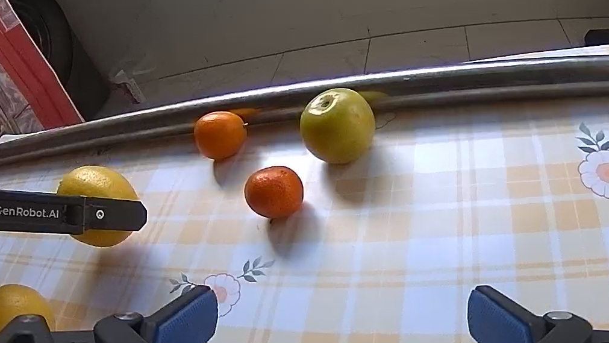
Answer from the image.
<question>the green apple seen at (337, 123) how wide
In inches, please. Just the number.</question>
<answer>2</answer>
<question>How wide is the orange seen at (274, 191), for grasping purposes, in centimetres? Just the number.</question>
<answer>3</answer>
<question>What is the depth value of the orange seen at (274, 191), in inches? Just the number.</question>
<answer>10</answer>
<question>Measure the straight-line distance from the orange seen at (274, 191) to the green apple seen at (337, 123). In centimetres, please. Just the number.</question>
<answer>6</answer>
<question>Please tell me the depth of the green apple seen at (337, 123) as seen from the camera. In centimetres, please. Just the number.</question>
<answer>27</answer>
